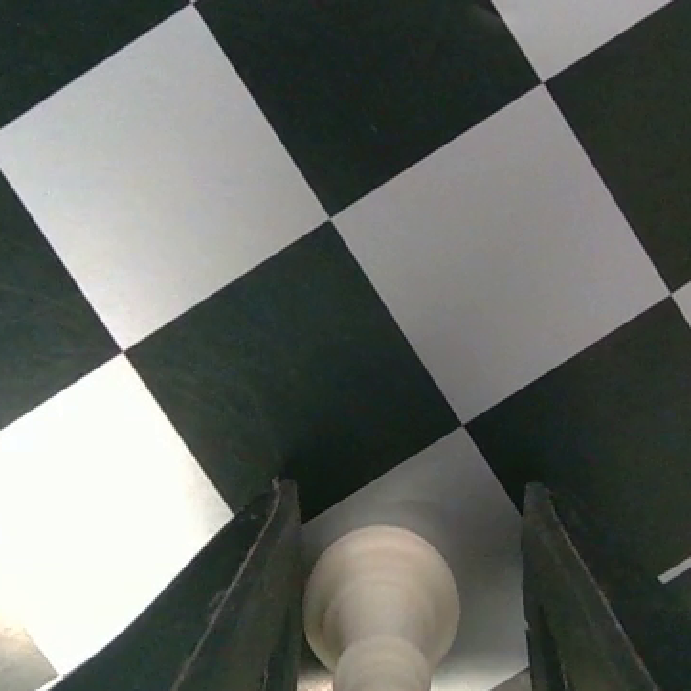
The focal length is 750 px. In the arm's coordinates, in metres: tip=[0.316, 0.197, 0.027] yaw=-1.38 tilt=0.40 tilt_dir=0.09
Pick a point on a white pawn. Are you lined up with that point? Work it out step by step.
White pawn: pixel (381, 603)
Going straight down, the gripper lands at: (414, 530)
Error right in the image ≈ -0.004 m
Error up in the image ≈ -0.003 m
Image right, in the arm's axes = (cos(yaw), sin(yaw)) = (cos(-1.38), sin(-1.38)) = (0.190, -0.982)
Image up, in the arm's axes = (-sin(yaw), cos(yaw)) = (0.982, 0.190)
Move = error right * image right + error up * image up = -0.004 * (0.190, -0.982) + (-0.003) * (0.982, 0.190) = (-0.004, 0.003) m
Target = tip + move = (0.316, 0.197) + (-0.004, 0.003) = (0.312, 0.200) m
Distance to move = sqrt((-0.004)^2 + 0.003^2) = 0.005 m
Lined up (within 0.02 m)? 0.005 < 0.02, so yes
